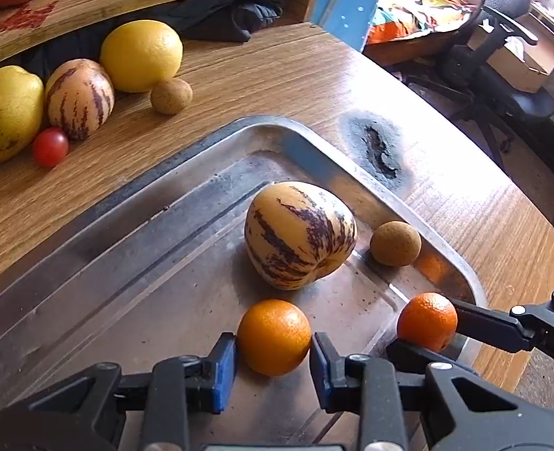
Q: What is the distance between the point at column 331, row 11 and the striped yellow melon near column 301, row 235, measured point to point? Measure in inches. Format: JSON
A: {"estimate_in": 17.8}
Q: Along the viewing direction, how far away is the metal tray near column 93, row 306? Measure in inches. Format: JSON
A: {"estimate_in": 6.5}
Q: Along the viewing direction, how far away is the orange near column 274, row 334? Measure in inches. Format: JSON
A: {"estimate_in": 5.4}
Q: Could you check which is nearer to the camera, the striped yellow melon near column 301, row 235 or the point at column 136, row 53? Format: JSON
A: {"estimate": "striped yellow melon near column 301, row 235"}
Q: Would the small brown fruit near column 395, row 244 be farther from the viewpoint than the point at column 331, row 11? Format: JSON
A: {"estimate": false}
Q: From the camera, how far is the point at column 547, row 176? Measure in inches. Format: JSON
A: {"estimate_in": 66.3}
Q: Tell me the distance between the camera and the point at column 540, row 97. Measure in inches. Format: JSON
A: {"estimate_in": 47.6}
